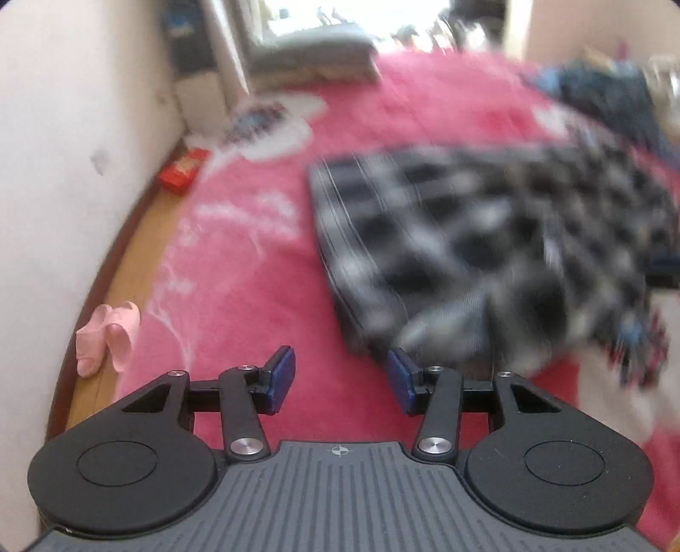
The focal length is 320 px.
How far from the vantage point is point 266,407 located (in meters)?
0.098

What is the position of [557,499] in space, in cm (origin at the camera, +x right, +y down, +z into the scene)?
(3.8, 3.9, 3.6)

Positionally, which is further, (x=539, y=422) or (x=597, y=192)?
(x=597, y=192)

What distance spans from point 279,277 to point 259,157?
19.1 centimetres

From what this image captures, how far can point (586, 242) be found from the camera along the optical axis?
0.759ft

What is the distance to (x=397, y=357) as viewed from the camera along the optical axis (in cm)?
12.9

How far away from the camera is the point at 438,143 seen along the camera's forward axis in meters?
0.354

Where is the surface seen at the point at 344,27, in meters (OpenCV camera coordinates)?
(0.005, -0.499, 0.485)

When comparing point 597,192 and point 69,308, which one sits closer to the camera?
point 597,192

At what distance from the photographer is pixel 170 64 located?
107.6 centimetres

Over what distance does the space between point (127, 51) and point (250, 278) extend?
4.200ft

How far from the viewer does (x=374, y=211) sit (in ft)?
0.824

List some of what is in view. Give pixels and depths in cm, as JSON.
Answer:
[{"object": "pink blanket", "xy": [238, 272], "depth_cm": 25.0}, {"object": "plaid shirt", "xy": [489, 238], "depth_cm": 23.1}]

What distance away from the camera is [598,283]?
202mm

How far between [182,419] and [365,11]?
8.550ft

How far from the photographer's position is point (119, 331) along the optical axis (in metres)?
0.707

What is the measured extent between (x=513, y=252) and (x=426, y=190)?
0.294 feet

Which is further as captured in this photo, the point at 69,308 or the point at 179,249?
the point at 69,308
